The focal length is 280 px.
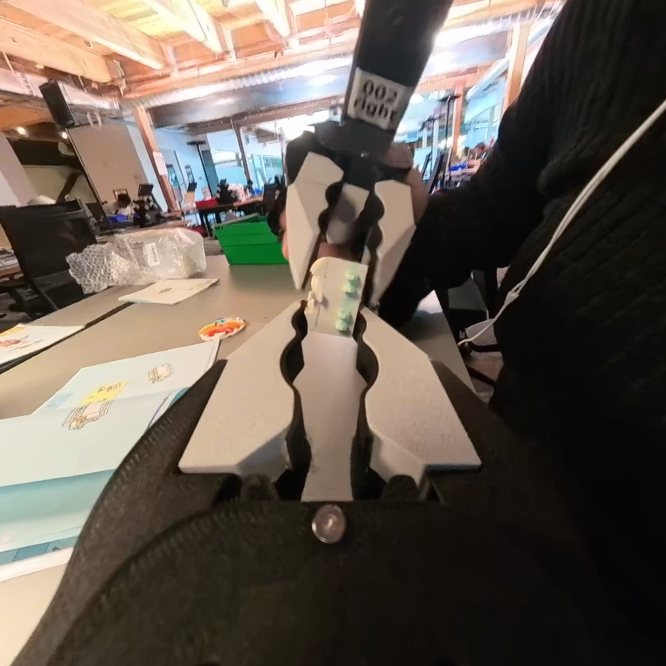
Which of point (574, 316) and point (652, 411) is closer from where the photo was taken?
point (652, 411)

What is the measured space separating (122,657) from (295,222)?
146mm

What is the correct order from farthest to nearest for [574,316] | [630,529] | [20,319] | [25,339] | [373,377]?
1. [20,319]
2. [25,339]
3. [574,316]
4. [630,529]
5. [373,377]

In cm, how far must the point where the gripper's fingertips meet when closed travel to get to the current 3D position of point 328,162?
9.6

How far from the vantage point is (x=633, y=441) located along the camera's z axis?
0.120 metres

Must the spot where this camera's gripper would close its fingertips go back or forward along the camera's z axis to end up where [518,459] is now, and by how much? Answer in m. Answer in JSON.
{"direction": "back", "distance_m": 0.087}

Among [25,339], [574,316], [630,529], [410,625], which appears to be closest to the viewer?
[410,625]

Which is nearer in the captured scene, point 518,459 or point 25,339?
point 518,459

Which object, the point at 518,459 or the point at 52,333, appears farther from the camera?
the point at 52,333

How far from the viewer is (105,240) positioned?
2375mm

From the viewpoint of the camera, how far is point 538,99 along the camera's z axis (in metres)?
0.242

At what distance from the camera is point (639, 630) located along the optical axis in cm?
11.8

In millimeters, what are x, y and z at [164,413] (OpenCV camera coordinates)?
(-45, 22, 75)

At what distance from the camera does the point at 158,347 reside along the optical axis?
387mm

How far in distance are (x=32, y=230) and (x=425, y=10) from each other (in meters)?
2.305

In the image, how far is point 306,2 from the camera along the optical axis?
4.184m

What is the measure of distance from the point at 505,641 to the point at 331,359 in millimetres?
276

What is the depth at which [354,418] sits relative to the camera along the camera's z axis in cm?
23.2

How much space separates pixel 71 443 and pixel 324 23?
6.546 metres

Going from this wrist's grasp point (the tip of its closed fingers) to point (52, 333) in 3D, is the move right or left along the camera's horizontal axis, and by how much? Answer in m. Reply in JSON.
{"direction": "left", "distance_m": 0.477}

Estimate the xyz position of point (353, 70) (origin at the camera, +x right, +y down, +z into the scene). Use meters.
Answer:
(0.013, -0.170, 0.181)

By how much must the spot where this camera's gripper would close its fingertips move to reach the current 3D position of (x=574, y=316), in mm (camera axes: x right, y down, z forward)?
(136, 6, 5)

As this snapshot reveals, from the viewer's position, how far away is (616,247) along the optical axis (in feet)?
0.463

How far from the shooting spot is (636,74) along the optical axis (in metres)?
0.153

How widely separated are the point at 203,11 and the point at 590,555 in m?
6.643

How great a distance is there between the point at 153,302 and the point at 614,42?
669 mm

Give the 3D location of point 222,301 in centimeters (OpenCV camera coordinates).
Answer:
(-20.8, -5.8, 52.5)
